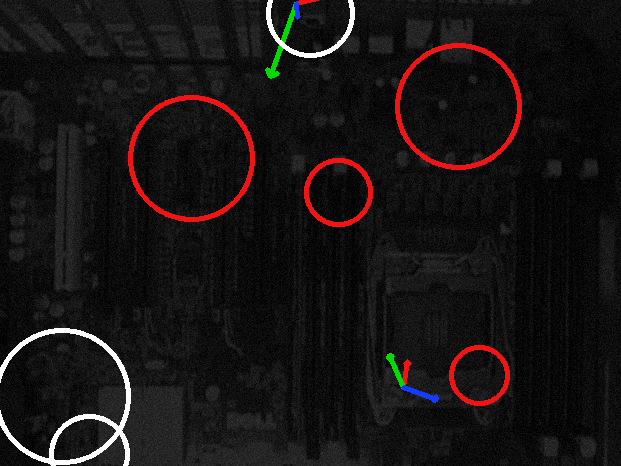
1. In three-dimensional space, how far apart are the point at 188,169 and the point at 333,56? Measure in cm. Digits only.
10.1
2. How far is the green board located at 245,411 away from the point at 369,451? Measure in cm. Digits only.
7.2
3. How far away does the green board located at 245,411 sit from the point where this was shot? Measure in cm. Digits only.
31.4
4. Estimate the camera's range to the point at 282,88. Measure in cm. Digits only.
32.9
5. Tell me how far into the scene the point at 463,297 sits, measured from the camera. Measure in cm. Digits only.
32.4
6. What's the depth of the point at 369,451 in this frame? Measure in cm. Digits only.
31.7
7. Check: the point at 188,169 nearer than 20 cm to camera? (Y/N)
N.
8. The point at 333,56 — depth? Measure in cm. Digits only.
32.9
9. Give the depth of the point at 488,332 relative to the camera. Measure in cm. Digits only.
32.5
